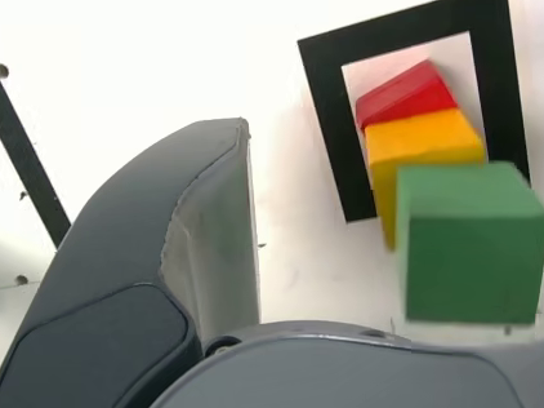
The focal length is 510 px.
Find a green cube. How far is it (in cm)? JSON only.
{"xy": [473, 226], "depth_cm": 15.1}
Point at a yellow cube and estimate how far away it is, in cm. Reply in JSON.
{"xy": [440, 137], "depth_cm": 19.1}
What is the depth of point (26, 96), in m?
0.293
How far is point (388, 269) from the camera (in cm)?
29.5
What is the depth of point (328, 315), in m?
0.316
